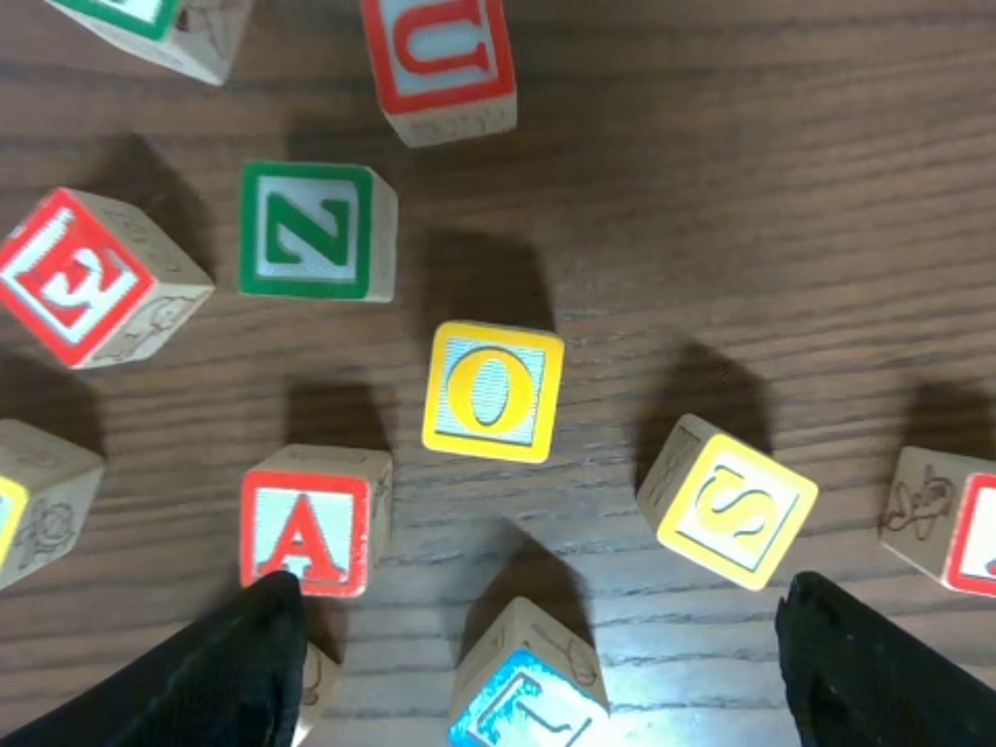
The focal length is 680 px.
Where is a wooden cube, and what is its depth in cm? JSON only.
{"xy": [528, 687], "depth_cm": 16.0}
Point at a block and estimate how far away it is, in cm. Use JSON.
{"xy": [90, 277], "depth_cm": 14.8}
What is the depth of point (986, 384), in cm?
18.8
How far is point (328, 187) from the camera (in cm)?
14.8
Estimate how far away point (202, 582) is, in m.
0.19
